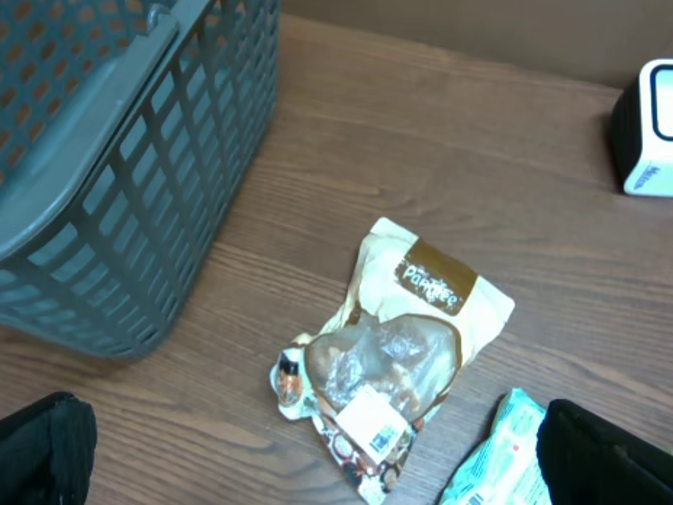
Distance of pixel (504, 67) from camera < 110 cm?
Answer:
Yes
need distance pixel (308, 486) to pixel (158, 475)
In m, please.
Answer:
Approx. 0.125 m
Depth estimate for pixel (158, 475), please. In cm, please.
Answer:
Approx. 38.2 cm
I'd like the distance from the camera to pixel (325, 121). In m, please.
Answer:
Approx. 0.571 m
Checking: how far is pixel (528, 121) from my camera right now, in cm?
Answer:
Approx. 58.1 cm
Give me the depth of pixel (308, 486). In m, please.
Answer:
Approx. 0.383 m
